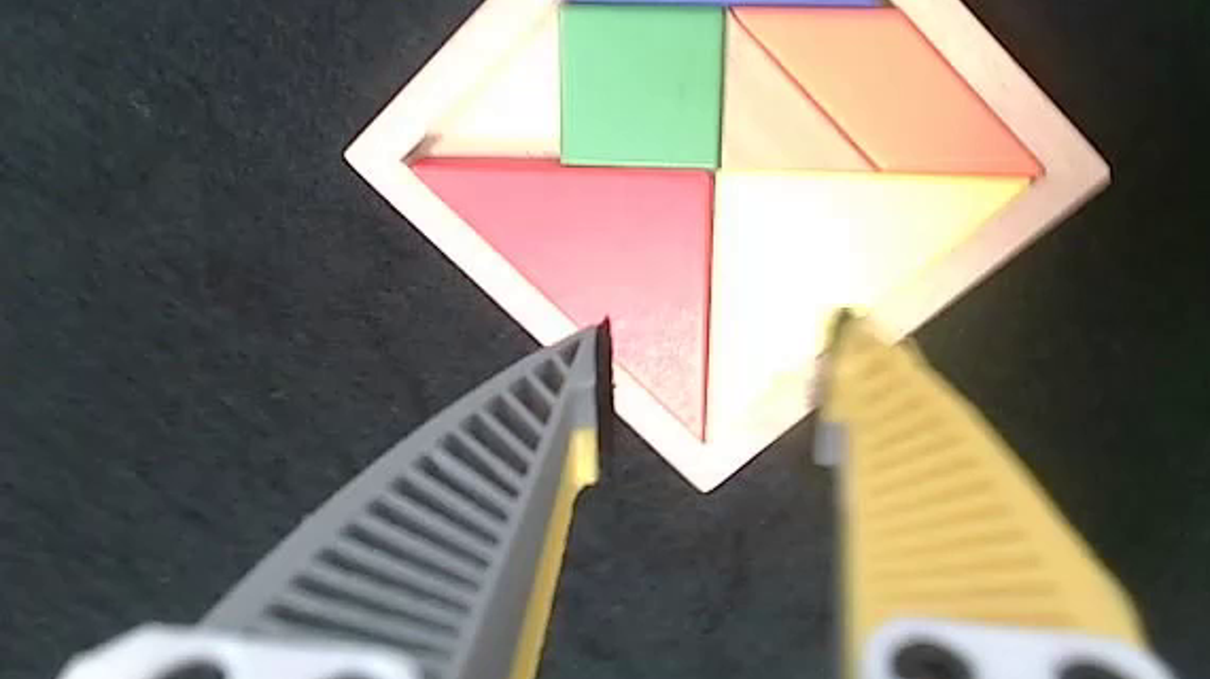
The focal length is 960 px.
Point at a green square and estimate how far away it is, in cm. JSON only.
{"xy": [640, 83], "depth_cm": 21.1}
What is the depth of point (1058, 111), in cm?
20.6
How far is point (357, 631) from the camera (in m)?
0.080
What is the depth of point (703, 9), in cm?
20.5
